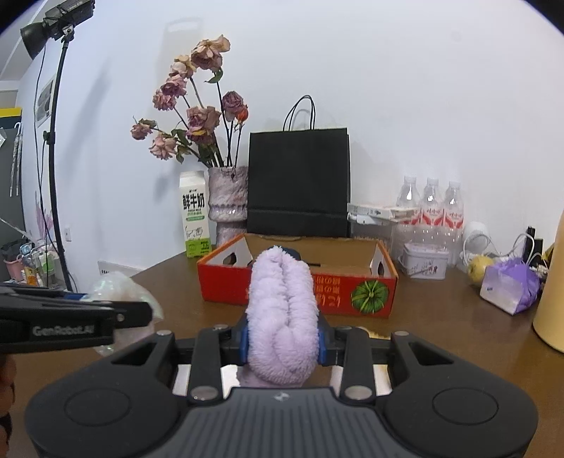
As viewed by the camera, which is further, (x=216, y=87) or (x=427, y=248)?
(x=216, y=87)

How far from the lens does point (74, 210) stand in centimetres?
113.4

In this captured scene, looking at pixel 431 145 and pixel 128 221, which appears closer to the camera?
pixel 431 145

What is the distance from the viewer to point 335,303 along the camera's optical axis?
0.40 metres

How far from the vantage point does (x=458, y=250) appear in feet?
1.90

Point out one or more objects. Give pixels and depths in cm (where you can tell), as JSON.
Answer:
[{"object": "plastic bag", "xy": [120, 292], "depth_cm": 15.8}, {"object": "tin", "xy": [424, 260], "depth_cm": 52.4}, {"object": "purple pack", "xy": [511, 285]}, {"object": "fluffy lilac cloth", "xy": [281, 313], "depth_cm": 11.0}, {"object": "pear", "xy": [479, 266], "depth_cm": 44.8}]

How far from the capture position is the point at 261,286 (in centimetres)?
12.8

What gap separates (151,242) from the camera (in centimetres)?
96.8

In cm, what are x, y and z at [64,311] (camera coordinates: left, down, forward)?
(9.3, 2.5, 8.1)

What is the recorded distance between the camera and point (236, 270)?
1.361 feet

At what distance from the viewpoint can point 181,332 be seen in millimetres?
355

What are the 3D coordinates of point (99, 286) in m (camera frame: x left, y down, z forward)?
(0.134, 0.023, 0.155)

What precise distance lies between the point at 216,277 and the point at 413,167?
550 mm

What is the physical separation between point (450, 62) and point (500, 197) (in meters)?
0.40

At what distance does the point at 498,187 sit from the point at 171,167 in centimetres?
104.8

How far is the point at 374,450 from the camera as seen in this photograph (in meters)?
0.04

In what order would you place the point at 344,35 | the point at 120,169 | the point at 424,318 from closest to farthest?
1. the point at 424,318
2. the point at 344,35
3. the point at 120,169

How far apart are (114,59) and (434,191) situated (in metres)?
1.43
